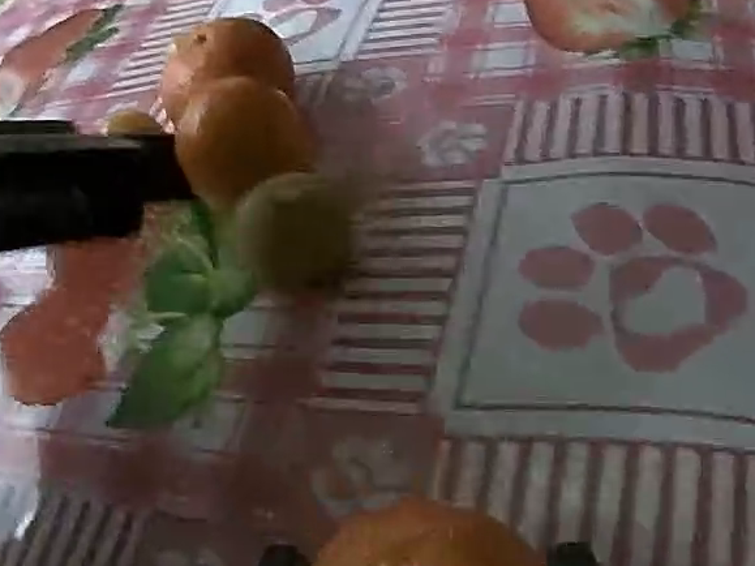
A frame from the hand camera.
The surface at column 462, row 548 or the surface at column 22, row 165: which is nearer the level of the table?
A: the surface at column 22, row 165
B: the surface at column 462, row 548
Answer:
B
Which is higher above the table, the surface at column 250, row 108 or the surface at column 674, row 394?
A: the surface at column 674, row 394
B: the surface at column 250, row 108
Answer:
B
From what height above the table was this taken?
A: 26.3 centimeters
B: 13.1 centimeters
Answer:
B
